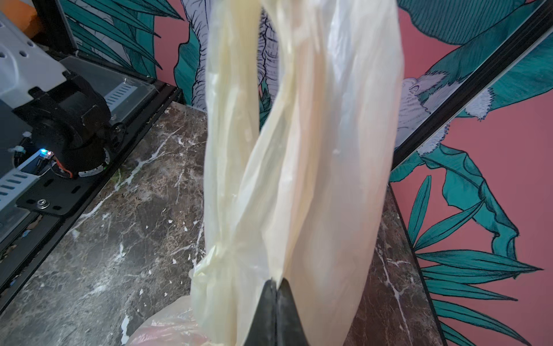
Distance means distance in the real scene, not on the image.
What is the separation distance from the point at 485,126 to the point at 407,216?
0.272 meters

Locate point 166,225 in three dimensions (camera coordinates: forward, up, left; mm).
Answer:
(353, -82, 196)

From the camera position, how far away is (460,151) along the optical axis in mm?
488

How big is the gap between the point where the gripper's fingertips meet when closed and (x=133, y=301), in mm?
300

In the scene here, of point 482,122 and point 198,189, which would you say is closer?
point 198,189

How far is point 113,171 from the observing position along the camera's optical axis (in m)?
0.379

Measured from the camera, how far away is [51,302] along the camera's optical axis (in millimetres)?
255

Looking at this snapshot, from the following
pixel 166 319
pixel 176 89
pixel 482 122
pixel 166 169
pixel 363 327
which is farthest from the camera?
pixel 176 89

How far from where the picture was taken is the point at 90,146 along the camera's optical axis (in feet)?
1.045

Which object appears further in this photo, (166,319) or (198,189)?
(198,189)

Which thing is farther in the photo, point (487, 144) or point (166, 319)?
point (487, 144)

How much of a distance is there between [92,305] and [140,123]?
355 mm

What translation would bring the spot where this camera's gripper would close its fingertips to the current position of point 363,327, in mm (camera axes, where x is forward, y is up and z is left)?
(265, -210, -166)

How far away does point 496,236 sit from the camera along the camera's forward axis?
38.4 cm

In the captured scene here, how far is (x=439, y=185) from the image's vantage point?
1.696 feet

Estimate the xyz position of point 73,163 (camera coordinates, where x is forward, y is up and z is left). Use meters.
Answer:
(0.321, 0.021, 0.333)

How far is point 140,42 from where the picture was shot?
50.6cm

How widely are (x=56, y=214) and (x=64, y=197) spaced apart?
30 mm

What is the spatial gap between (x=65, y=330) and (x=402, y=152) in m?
0.840

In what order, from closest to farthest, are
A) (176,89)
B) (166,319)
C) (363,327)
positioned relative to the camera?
1. (166,319)
2. (363,327)
3. (176,89)

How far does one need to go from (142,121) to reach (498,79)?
84.6 cm

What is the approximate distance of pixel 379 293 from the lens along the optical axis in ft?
1.345

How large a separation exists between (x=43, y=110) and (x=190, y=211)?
0.235 m

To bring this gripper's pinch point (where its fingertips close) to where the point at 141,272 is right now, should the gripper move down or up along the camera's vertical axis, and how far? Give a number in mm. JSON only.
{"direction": "down", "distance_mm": 87}

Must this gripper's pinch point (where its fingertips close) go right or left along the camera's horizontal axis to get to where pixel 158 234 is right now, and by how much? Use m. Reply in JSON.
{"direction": "left", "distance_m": 0.204}

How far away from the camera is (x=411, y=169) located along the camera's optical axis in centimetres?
61.5

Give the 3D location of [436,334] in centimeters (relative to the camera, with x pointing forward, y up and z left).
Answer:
(39.7, -30.2, -33.4)
